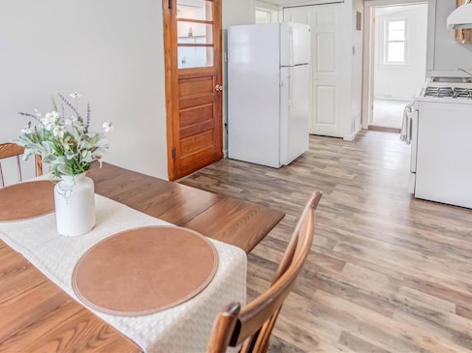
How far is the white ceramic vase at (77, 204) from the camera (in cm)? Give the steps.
Opposite edges: (72, 175), (78, 236)
True size ≈ 20.6 cm
Size in the image = √((78 − 72)² + (236 − 175)²) = 61 px
Focal length ≈ 370 px
Depth = focal length × true size ÷ size in the image = 370 × 20.6 ÷ 61 = 125.0 cm
